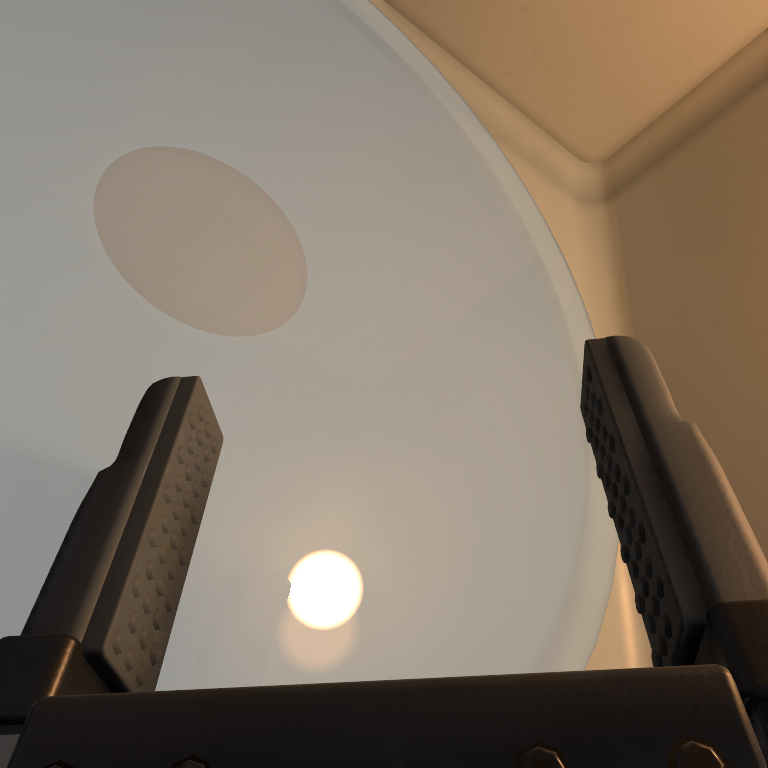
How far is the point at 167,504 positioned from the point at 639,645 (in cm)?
16.6

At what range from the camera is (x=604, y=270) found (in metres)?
0.312

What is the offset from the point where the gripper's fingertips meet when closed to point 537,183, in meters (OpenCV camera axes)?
(0.070, -0.094, 0.193)

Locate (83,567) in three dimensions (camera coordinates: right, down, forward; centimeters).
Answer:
(-4.1, 2.5, 9.6)

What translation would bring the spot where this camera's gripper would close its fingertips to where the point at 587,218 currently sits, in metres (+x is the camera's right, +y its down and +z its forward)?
(0.096, -0.081, 0.204)

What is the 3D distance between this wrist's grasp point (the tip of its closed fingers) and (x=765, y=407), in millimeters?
149

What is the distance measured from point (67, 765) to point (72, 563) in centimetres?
3.6

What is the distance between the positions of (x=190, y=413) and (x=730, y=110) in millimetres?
277

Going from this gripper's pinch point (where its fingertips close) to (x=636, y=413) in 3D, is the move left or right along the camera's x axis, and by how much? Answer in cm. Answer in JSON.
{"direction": "right", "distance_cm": 3.6}

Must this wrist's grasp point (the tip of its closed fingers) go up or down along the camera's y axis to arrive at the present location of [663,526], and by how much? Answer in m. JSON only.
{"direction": "down", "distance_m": 0.017}

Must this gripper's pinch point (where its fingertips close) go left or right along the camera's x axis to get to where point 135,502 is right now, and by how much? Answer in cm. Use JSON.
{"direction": "left", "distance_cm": 3.9}

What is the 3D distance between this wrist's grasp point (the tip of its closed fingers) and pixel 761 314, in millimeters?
167

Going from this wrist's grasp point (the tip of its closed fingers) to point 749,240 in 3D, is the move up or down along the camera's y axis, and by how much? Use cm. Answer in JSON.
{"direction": "up", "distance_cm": 5.4}

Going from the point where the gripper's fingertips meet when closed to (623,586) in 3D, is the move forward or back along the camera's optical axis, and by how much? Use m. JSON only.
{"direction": "forward", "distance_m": 0.095}

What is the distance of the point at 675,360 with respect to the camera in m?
0.259

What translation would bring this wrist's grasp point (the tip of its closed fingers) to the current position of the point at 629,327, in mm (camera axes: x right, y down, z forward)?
(99, -25, 157)

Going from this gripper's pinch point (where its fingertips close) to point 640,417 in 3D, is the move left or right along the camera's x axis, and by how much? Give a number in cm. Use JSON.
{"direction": "right", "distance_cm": 3.7}

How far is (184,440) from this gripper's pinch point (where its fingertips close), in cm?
3.8

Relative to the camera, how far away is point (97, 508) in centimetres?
10.4

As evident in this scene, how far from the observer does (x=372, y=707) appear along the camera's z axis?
0.216 feet
